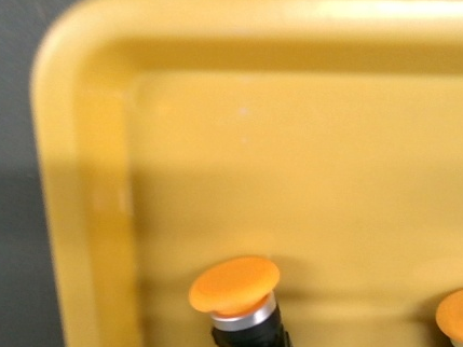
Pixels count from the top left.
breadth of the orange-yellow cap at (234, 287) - 4 centimetres.
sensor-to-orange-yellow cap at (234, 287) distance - 17 centimetres.
